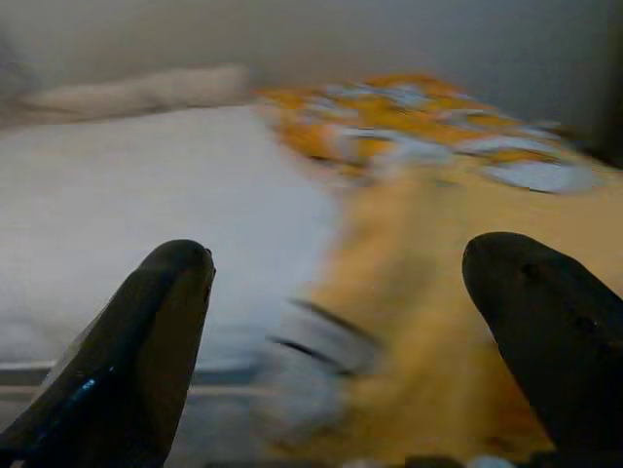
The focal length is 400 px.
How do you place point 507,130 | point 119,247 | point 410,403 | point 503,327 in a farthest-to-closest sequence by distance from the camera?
point 507,130
point 119,247
point 410,403
point 503,327

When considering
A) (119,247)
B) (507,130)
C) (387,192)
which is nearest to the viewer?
(387,192)

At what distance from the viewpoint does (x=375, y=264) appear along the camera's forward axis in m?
0.346

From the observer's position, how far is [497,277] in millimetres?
89

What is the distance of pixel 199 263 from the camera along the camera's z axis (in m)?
0.090

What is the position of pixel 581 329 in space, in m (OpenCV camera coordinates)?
(0.044, 0.016, 0.065)

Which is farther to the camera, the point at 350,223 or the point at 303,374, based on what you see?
the point at 350,223

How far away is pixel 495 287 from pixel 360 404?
0.852 ft

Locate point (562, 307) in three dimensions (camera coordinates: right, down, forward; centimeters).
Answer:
(4.3, 1.3, 6.8)

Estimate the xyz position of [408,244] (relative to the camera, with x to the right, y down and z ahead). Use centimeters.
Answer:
(8.7, 1.1, 35.7)

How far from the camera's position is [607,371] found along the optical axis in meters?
0.061

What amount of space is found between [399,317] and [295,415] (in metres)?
0.120

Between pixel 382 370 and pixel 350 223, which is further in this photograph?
pixel 350 223

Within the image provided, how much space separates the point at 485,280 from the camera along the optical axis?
9.5cm

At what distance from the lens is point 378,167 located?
46.1 cm

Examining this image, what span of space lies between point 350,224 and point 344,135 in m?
0.223

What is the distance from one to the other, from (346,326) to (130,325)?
0.272m

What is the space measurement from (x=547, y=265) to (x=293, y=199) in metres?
0.504

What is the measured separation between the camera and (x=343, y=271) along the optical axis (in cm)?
35.1

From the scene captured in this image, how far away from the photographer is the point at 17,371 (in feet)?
1.355

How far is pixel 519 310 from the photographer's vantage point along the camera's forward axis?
81 mm

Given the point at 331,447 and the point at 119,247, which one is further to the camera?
the point at 119,247

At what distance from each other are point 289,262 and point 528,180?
0.329m
